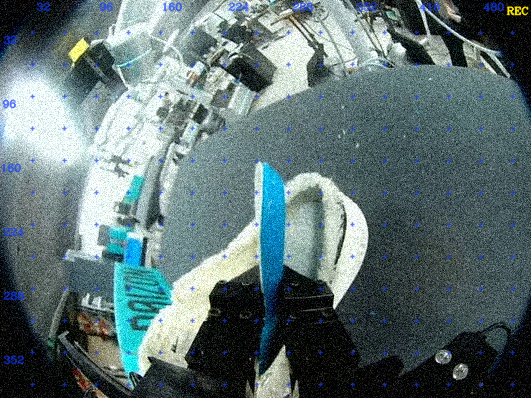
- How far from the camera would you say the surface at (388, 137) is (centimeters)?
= 12.7
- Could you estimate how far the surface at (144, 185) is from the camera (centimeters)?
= 155.5
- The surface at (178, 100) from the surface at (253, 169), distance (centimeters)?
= 340.5
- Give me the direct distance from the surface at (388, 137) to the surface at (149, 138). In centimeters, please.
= 425.2
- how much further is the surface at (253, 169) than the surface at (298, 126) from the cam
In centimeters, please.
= 3.7
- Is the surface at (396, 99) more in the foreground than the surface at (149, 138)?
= yes
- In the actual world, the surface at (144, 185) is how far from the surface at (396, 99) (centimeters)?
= 207.9
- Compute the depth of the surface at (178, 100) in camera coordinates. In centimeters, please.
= 253.4
